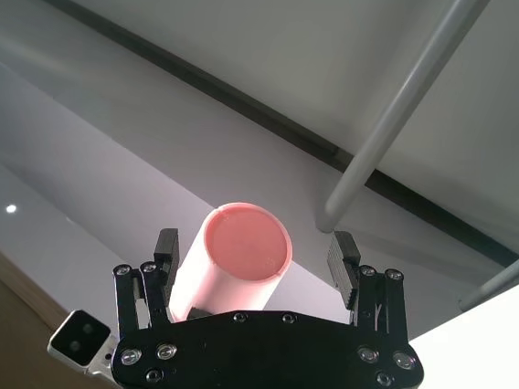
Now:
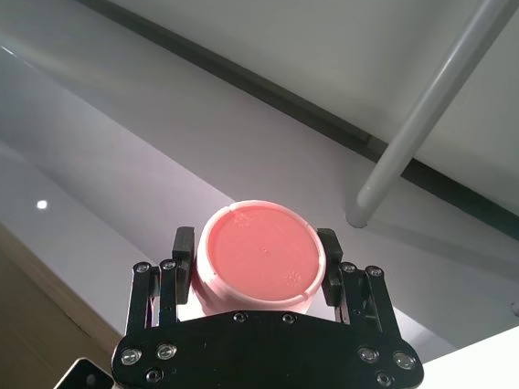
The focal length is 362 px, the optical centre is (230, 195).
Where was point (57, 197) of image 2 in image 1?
[31, 201]
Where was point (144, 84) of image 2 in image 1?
[125, 93]
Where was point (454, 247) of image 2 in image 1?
[410, 249]
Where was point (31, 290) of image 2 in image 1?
[4, 295]
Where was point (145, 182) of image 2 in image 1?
[125, 187]
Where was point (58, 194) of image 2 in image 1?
[32, 199]
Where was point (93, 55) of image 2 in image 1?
[74, 62]
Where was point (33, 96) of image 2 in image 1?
[11, 100]
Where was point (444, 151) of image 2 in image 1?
[402, 163]
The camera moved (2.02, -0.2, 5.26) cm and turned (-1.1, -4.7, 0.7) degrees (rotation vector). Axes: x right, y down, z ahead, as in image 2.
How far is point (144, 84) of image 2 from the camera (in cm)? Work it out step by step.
Match in image 1: (125, 93)
Lens distortion: small
With the camera's turn undone = (125, 93) rotated by (1.1, 4.7, -0.7) degrees = (155, 89)
Disparity in x = 155 - 144 = 11 px
Pixels from centre = 155 - 230 = -75 px
Depth = (focal length * move right - pixels from centre * move ahead) / disparity = (362 * 2.02 - (-75) * 5.26) / 11 = (731.24 - (-394.5)) / 11 = 1125.74 / 11 = 102.3 cm
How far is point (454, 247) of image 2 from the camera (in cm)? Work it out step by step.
Match in image 1: (410, 249)
Lens distortion: small
With the camera's turn undone = (410, 249) rotated by (1.1, 4.7, -0.7) degrees = (449, 242)
Disparity in x = 449 - 454 = -5 px, too small to triangulate
Estimated depth ≈ 78.2 cm
